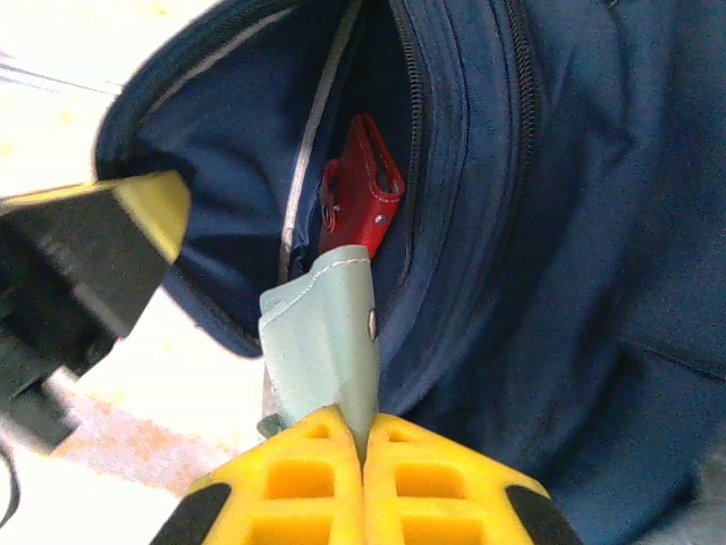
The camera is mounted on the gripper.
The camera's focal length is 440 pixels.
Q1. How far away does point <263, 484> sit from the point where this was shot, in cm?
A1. 6.5 cm.

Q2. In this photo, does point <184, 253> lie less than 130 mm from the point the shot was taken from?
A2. Nope.

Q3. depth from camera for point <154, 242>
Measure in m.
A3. 0.173 m.

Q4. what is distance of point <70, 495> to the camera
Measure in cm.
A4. 63.6 cm.

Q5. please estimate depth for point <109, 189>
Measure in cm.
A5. 15.9 cm.

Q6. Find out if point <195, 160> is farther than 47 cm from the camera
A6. Nope.

